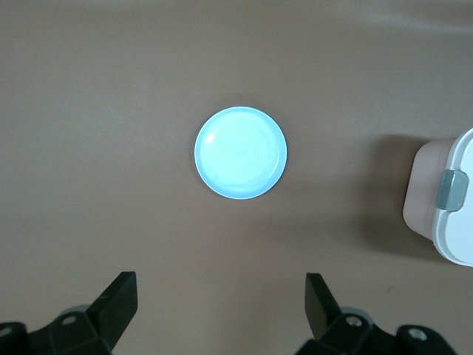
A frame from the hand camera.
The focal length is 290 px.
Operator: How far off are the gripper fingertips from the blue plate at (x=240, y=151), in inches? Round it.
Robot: roughly 17 inches
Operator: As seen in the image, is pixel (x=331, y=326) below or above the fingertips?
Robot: below
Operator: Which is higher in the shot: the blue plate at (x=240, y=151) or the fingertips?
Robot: the blue plate at (x=240, y=151)
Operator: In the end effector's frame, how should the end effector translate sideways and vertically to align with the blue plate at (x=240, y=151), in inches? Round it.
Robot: 1 inch to the right / 3 inches up
